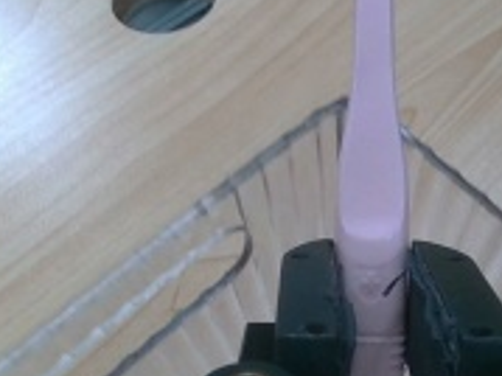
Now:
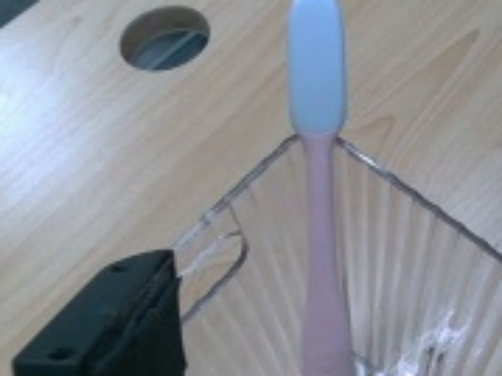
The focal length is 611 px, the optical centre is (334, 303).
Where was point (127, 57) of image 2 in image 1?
[120, 15]
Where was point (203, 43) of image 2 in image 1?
[207, 8]
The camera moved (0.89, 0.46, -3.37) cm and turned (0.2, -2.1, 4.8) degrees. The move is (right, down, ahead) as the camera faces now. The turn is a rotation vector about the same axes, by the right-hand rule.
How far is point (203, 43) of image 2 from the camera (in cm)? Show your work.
Same point in image 1: (207, 8)
Lens distortion: small
With the camera's turn undone = (207, 8) rotated by (-0.2, 2.1, -4.8) degrees = (207, 23)
Shift in y = 23 − 43 = -20 px
Pixels from centre = 23 − 303 = -280 px
Depth = (focal length × move down − pixels from centre × move ahead) / shift = (611 × 0.46 − (-280) × (-3.37)) / (-20) = (281.06 − 943.6) / (-20) = -662.54 / (-20) = 33.1 cm
